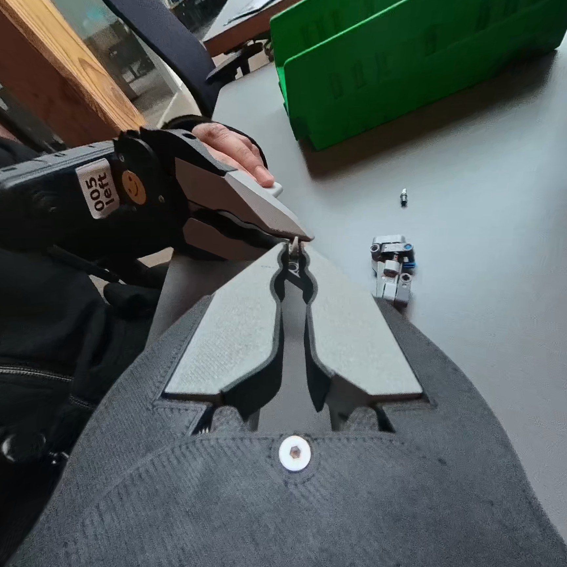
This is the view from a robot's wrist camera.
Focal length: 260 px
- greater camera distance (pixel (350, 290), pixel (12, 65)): pixel (12, 65)
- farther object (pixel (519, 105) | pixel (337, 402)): pixel (519, 105)
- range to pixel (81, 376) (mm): 266
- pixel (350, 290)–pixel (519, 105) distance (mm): 295
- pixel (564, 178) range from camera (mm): 180
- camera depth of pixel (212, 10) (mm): 4619
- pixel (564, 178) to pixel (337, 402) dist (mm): 245
